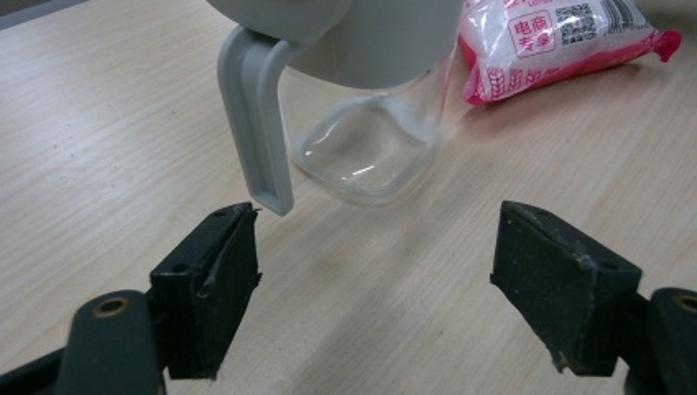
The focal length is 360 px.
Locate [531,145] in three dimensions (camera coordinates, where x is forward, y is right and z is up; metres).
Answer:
(0.207, 0.107, 0.031)

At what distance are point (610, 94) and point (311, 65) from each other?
0.216m

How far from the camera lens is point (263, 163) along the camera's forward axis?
5.29 inches

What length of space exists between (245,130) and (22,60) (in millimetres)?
303

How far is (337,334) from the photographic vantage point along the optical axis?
142mm

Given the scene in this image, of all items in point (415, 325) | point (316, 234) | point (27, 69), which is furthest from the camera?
point (27, 69)

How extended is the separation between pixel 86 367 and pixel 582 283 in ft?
0.277

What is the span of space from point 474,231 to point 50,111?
291mm

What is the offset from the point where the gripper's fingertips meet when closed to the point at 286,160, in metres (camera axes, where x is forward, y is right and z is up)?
(0.021, -0.033, 0.022)

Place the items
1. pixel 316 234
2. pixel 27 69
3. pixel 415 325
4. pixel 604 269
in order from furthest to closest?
1. pixel 27 69
2. pixel 316 234
3. pixel 415 325
4. pixel 604 269

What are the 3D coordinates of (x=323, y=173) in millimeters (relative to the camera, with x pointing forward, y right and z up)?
(198, -14, 13)

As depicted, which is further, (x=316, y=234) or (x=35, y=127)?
(x=35, y=127)

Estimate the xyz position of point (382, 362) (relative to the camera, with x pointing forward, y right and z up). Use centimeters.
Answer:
(13.5, 1.3, -6.2)

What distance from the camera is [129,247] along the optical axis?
17.3 cm

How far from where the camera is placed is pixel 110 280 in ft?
0.530

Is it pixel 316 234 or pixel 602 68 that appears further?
pixel 602 68

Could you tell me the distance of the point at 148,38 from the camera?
0.312m

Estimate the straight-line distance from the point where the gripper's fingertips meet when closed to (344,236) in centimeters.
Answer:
6.1

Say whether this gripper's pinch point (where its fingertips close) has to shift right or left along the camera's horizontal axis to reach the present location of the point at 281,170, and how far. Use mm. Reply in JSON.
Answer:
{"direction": "left", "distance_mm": 35}

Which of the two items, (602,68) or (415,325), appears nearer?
(415,325)

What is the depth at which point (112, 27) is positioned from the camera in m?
0.330

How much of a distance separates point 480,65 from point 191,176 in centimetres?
18.2

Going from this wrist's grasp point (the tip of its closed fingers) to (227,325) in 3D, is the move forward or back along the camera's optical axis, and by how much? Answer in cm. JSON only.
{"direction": "back", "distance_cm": 3.5}

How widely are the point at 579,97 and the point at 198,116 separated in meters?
0.253

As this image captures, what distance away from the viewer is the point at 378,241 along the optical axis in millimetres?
169

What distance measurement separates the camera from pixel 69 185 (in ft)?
0.659

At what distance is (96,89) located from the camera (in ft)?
0.863
